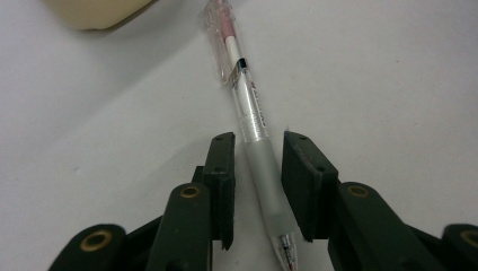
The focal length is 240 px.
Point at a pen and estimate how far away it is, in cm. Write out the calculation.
Position in the image: (277, 216)
Edges: (244, 138), (266, 131)
Size in the image = √((266 − 244)² + (138 − 131)²) = 23 px
Real size ≈ 1.0 cm
Distance from the camera = focal length × real size ÷ size in the image = 240 × 1.0 ÷ 23 = 10.4 cm
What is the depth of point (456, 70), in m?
0.13
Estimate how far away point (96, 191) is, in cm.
10.5
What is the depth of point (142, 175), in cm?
10.8
